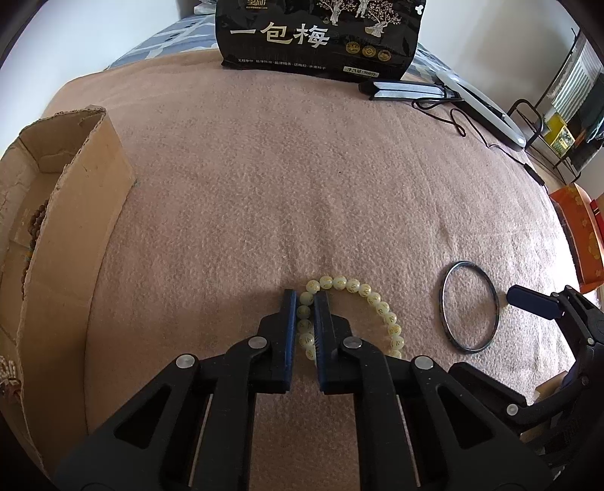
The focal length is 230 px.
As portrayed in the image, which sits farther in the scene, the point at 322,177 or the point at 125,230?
the point at 322,177

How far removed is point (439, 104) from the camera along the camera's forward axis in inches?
10.61

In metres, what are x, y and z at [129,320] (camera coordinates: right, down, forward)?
(-0.096, 0.045, 0.097)

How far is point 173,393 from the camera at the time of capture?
50mm

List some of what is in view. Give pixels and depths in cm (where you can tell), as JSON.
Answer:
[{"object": "cardboard box", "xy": [72, 212]}, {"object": "pale bead bracelet", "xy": [372, 302]}, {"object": "bed blanket", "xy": [264, 189], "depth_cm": 14.8}]

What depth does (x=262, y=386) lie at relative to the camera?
0.065m

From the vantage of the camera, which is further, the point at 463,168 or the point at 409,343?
the point at 463,168

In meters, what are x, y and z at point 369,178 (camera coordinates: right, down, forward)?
(0.050, -0.045, 0.166)

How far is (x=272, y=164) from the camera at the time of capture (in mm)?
158

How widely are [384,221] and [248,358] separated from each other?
12.1 cm

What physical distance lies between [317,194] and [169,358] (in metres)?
0.133

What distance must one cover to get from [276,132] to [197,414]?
0.188 meters

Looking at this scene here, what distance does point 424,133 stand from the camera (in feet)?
0.717

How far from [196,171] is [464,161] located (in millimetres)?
273

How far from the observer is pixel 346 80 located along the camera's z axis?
244 millimetres

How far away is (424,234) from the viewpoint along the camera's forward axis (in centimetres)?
15.2

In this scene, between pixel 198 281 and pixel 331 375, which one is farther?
pixel 198 281

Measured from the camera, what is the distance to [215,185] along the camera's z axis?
0.471 ft
